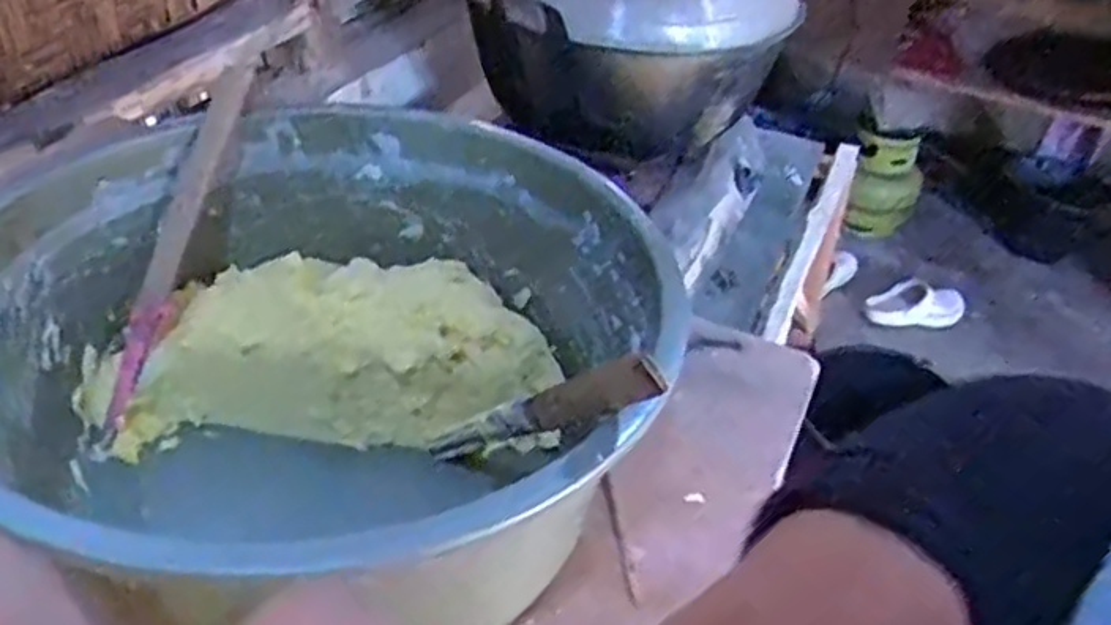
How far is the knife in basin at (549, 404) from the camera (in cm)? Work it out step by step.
Edge pixels: (435, 455), (658, 369)
Actual size: about 13.6 cm
Apparent size = sqrt((658 - 435)^2 + (455 - 369)^2) = 239 px
Focal length: about 960 px
Distance = focal length * actual size / apparent size = 960 * 13.6 / 239 = 54.6 cm
